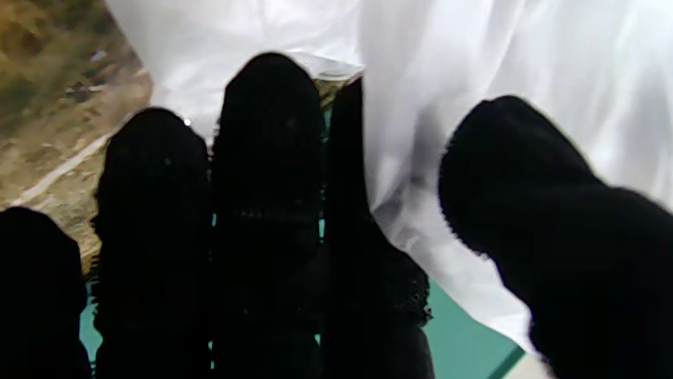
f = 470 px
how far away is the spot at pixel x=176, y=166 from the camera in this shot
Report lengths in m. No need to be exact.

Looks like 0.08 m.

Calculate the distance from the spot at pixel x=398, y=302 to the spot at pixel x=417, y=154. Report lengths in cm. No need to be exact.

That's roughly 3 cm.

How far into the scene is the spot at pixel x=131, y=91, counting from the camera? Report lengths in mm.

107 mm or so.

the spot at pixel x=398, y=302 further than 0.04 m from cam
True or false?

True.

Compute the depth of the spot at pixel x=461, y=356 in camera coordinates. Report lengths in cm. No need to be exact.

Roughly 21 cm.

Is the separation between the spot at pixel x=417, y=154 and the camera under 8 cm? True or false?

False.

